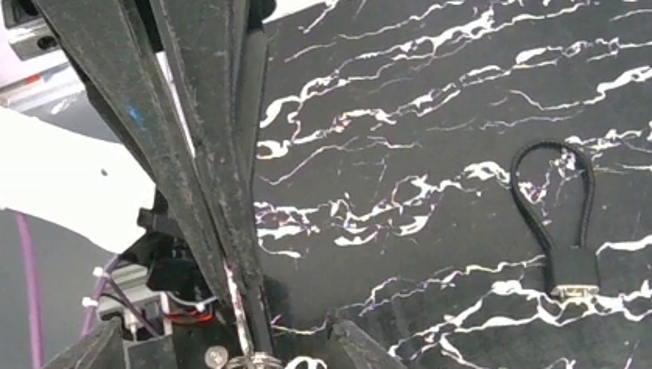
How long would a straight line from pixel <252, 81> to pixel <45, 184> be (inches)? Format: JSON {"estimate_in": 10.8}
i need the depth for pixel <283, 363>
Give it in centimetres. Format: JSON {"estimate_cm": 53.0}
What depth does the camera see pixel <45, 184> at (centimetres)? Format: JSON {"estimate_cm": 40.9}
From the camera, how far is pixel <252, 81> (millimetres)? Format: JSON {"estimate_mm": 185}
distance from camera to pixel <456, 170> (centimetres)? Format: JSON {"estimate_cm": 59.5}
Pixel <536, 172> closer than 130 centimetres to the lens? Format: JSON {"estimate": true}
